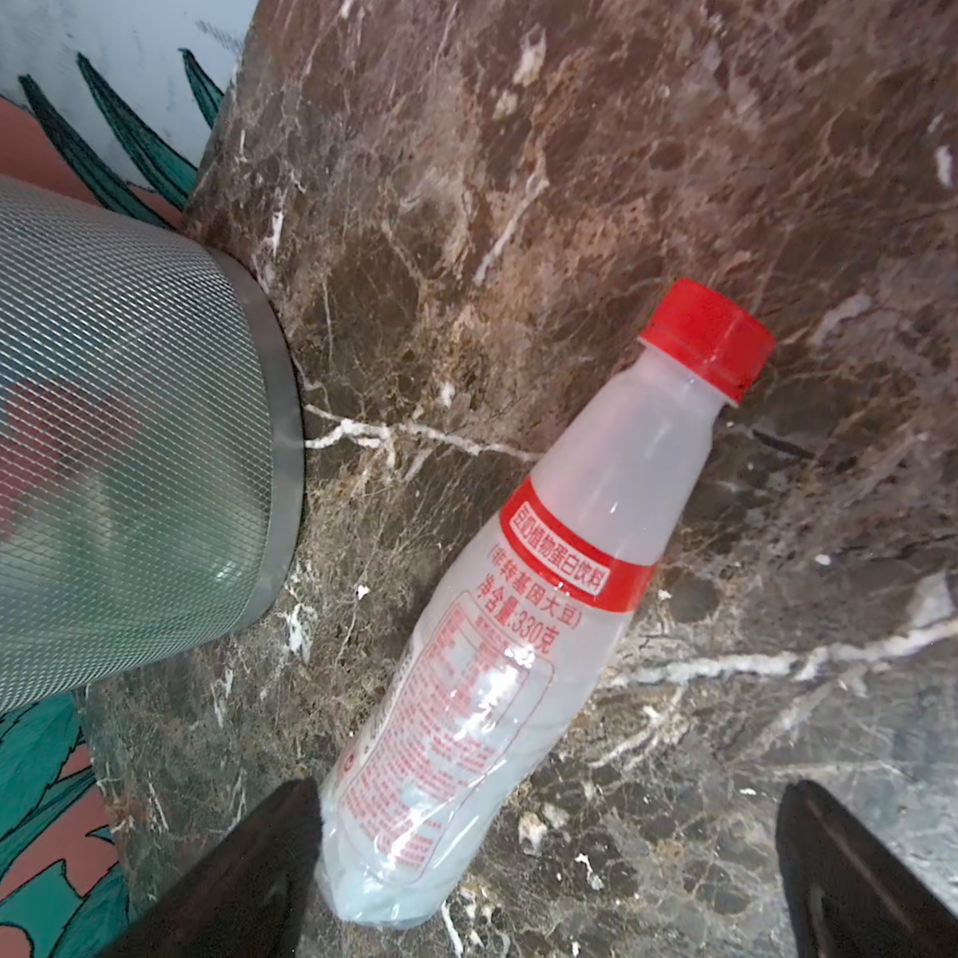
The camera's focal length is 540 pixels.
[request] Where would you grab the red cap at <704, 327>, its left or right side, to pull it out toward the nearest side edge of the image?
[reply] right
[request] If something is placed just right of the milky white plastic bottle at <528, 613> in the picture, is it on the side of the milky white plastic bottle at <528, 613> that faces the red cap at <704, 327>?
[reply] yes
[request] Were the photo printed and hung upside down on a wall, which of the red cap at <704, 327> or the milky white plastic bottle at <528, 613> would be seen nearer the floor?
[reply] the red cap
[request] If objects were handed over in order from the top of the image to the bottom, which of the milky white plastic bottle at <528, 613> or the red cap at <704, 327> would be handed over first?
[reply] the red cap
